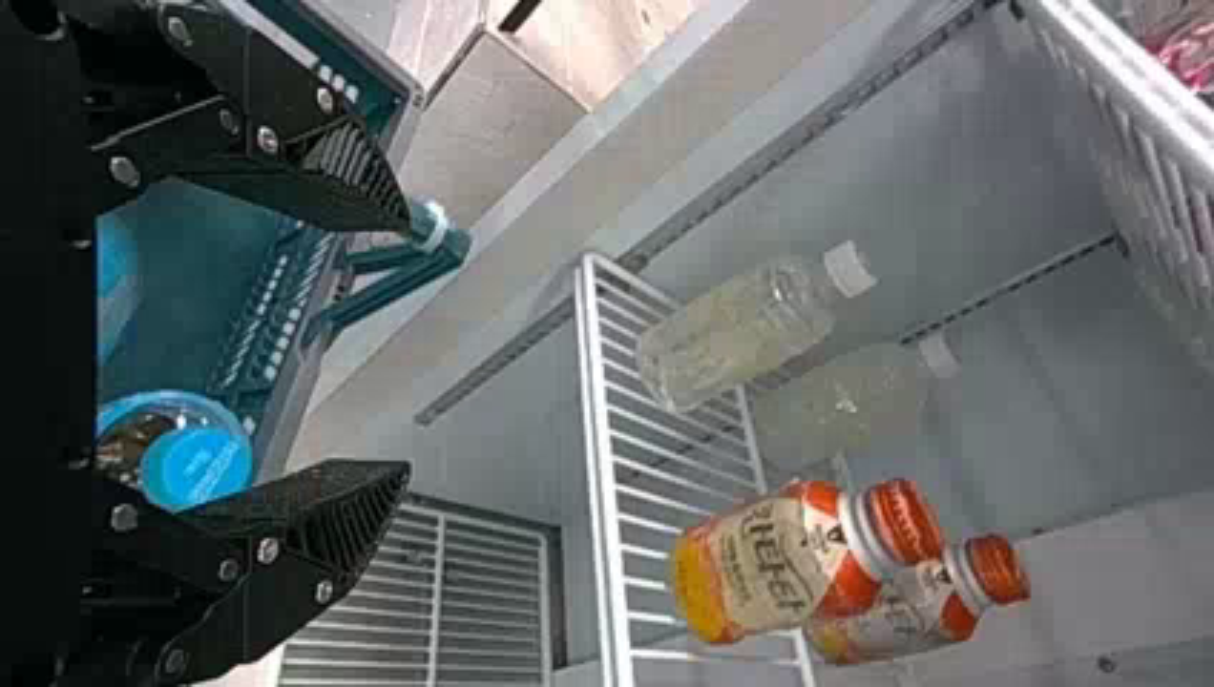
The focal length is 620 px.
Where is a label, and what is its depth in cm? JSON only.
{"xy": [777, 545], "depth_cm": 29.3}
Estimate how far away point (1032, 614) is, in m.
0.46
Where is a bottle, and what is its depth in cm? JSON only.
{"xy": [760, 319], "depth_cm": 36.5}
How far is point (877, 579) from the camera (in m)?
0.28
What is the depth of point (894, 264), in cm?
49.5
